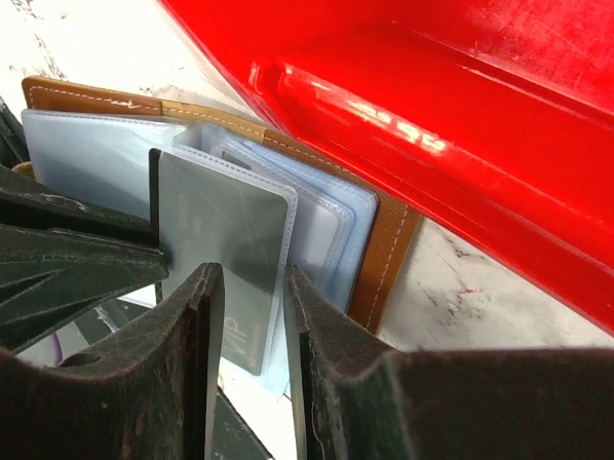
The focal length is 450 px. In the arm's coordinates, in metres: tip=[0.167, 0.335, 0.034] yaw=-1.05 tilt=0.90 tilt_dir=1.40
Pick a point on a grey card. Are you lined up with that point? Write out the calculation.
Grey card: at (226, 224)
Where the gripper would land if it went straight down: (263, 267)
Gap right in the image ≈ -0.012 m
Gap up in the image ≈ 0.014 m
Image right, in the arm's axes = (cos(yaw), sin(yaw)) = (cos(-1.05), sin(-1.05)) = (0.498, -0.867)
Image up, in the arm's axes = (-sin(yaw), cos(yaw)) = (0.867, 0.498)
Move = gap right · image right + gap up · image up = -0.012 · (0.498, -0.867) + 0.014 · (0.867, 0.498) = (0.006, 0.017) m
New position = tip + move = (0.167, 0.335) + (0.006, 0.017) = (0.173, 0.352) m
Distance to move = √(0.006² + 0.017²) = 0.018 m
Lined up (within 0.02 m)? 0.018 < 0.02, so yes
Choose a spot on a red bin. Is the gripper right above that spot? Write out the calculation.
Red bin: at (498, 121)
Where the gripper would land if it went straight down: (263, 267)
Gap right in the image ≈ 0.073 m
Gap up in the image ≈ 0.057 m
Image right, in the arm's axes = (cos(yaw), sin(yaw)) = (cos(-1.05), sin(-1.05)) = (0.498, -0.867)
Image up, in the arm's axes = (-sin(yaw), cos(yaw)) = (0.867, 0.498)
Move = gap right · image right + gap up · image up = 0.073 · (0.498, -0.867) + 0.057 · (0.867, 0.498) = (0.086, -0.035) m
New position = tip + move = (0.167, 0.335) + (0.086, -0.035) = (0.253, 0.300) m
Distance to move = √(0.086² + (-0.035)²) = 0.093 m
Lined up (within 0.02 m)? 0.093 ≥ 0.02, so no
